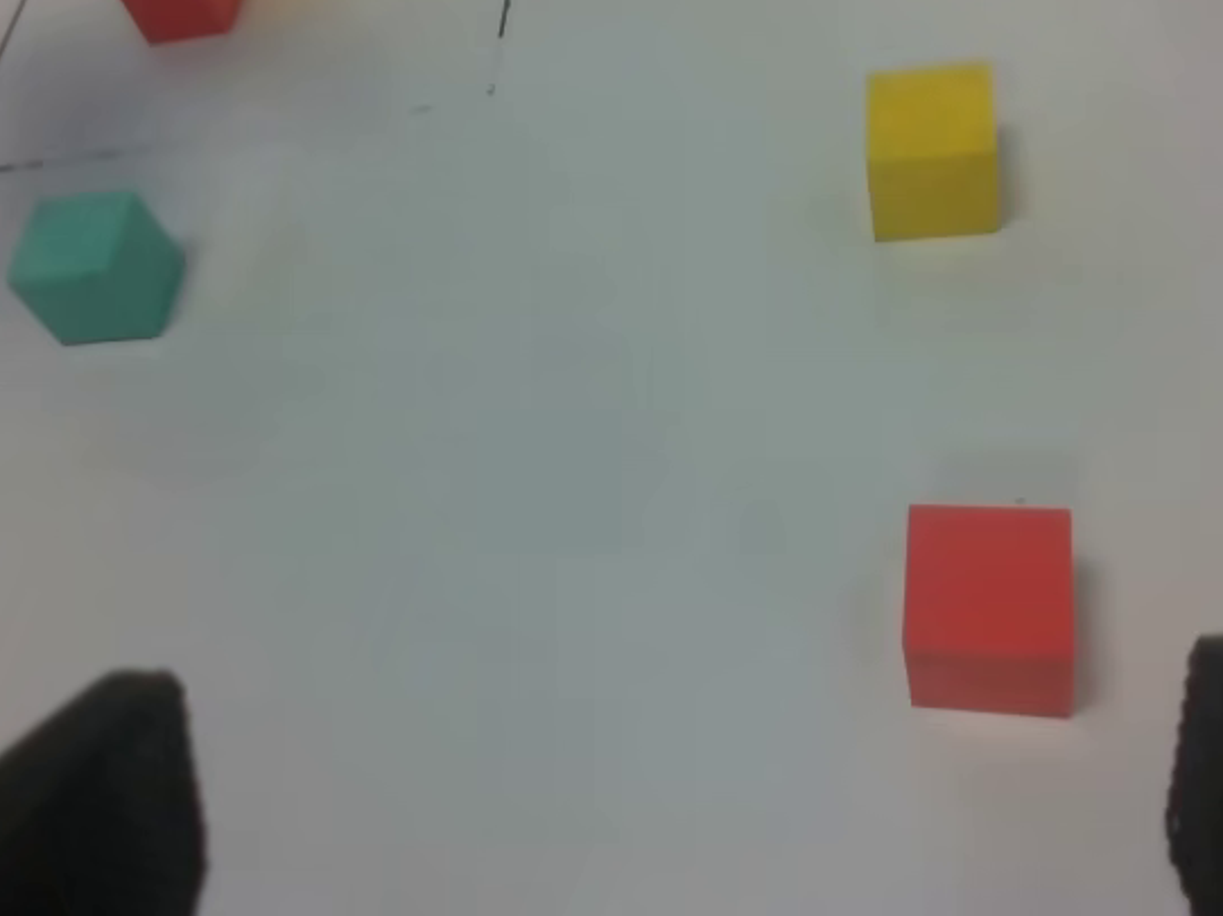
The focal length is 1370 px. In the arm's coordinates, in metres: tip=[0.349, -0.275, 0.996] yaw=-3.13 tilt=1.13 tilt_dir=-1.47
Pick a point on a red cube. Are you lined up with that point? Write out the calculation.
Red cube: pixel (989, 605)
Going straight down, the gripper lands: below the image
Offset right in the image ≈ 0.056 m
Offset up in the image ≈ 0.109 m
Image right, in the arm's axes = (cos(yaw), sin(yaw)) = (cos(-3.13), sin(-3.13)) = (-1.000, -0.012)
Image up, in the arm's axes = (-sin(yaw), cos(yaw)) = (0.012, -1.000)
Move = offset right * image right + offset up * image up = 0.056 * (-1.000, -0.012) + 0.109 * (0.012, -1.000) = (-0.055, -0.110) m
New position = tip + move = (0.349, -0.275) + (-0.055, -0.110) = (0.294, -0.385) m
Distance to move = sqrt((-0.055)^2 + (-0.110)^2) = 0.123 m
Lined up (within 0.02 m)? 0.123 >= 0.02, so no
